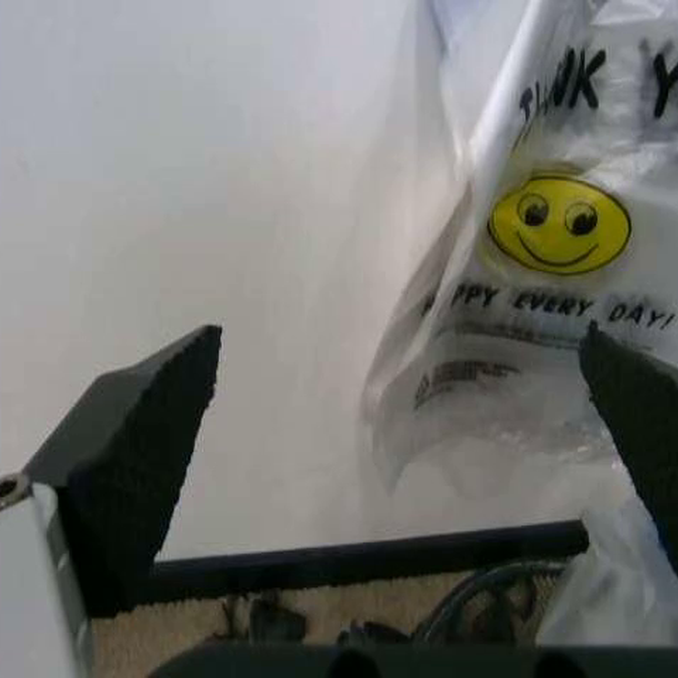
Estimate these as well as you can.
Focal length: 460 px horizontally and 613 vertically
How much length does the yellow smiley at pixel [562, 226] have?
Answer:
3.9 inches
How far does the yellow smiley at pixel [562, 226] lie from the point of view of this shot?
Answer:
14.5 inches
